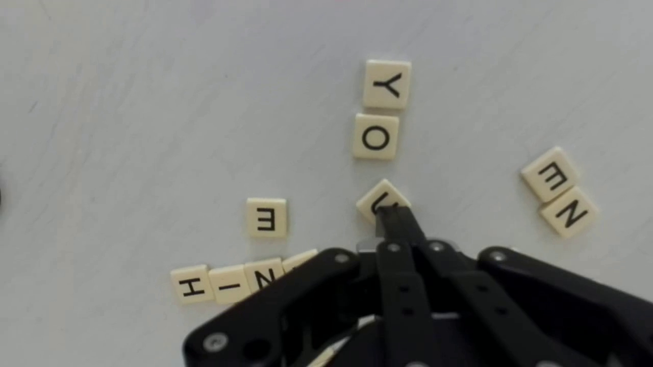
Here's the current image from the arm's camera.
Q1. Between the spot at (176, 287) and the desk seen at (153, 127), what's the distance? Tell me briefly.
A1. About 7.9 cm, straight-line.

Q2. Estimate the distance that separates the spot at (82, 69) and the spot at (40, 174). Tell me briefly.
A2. About 5.6 cm.

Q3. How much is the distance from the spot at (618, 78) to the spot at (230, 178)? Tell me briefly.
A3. Roughly 16.9 cm.

